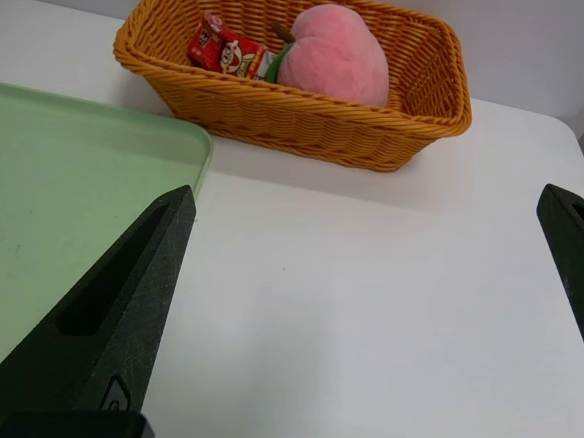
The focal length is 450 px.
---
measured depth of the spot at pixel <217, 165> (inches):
15.9
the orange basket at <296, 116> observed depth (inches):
14.5
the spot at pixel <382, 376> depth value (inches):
11.9
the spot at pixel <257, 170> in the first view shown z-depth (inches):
16.0
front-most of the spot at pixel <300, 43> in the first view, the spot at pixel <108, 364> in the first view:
spot at pixel <108, 364> in the first view
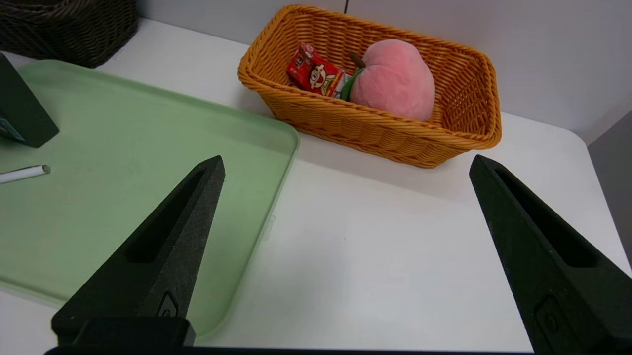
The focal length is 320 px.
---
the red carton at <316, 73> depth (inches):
16.1
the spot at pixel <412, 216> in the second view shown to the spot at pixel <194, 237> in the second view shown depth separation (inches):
10.7
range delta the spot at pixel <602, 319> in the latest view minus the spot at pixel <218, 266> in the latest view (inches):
-9.5
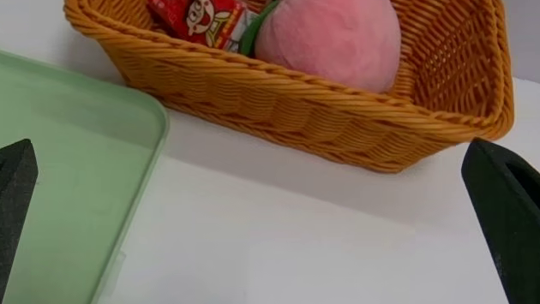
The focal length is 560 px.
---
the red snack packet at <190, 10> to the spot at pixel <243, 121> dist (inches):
3.8
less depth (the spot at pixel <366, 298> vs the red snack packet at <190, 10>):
spot at pixel <366, 298>
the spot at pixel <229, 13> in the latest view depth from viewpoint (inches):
16.2
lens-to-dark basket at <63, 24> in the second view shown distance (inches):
14.4
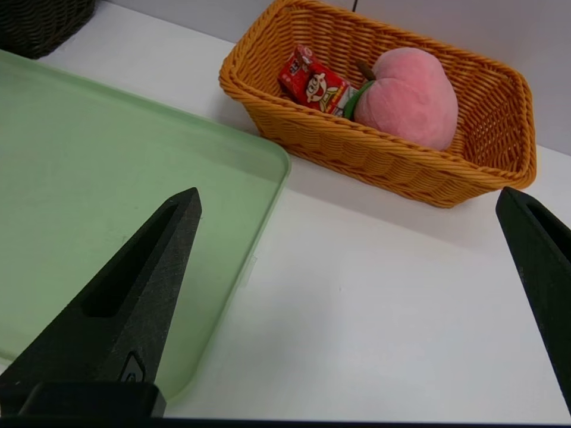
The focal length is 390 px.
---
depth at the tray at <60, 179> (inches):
14.2
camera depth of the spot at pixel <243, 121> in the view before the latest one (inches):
16.0
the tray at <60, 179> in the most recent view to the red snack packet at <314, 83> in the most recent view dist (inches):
10.1
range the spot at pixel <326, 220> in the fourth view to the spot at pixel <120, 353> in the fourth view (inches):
12.1
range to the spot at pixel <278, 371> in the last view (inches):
11.2
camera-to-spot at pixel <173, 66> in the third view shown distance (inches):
13.8
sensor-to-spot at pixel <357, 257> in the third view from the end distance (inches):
12.8
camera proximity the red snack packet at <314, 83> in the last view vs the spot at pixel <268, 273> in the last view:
spot at pixel <268, 273> in the last view
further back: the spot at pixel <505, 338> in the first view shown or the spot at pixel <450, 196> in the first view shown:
spot at pixel <450, 196> in the first view shown
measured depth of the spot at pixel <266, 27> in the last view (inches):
15.7
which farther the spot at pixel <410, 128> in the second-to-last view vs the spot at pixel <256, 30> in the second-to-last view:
spot at pixel <256, 30> in the second-to-last view
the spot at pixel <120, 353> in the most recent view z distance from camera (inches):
2.7
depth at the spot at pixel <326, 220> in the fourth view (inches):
14.5
